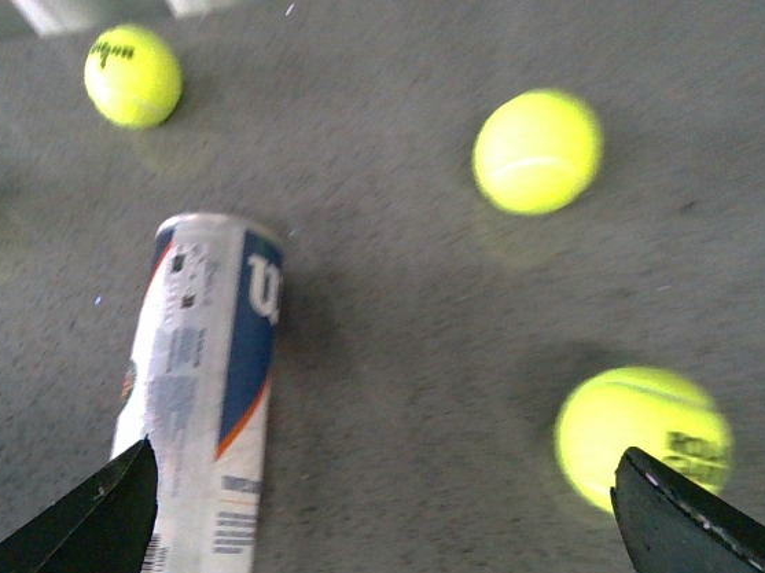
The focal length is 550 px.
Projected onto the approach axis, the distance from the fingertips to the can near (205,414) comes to 13.2 cm.
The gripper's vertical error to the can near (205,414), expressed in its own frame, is 9.4 cm down.
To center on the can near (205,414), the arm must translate left.
